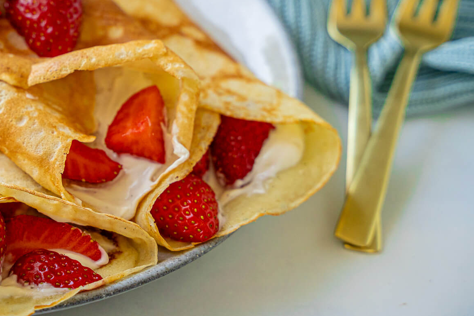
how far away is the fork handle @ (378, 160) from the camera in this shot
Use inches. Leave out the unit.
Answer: 13.0
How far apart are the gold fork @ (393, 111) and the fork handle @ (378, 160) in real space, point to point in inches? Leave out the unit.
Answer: 1.1
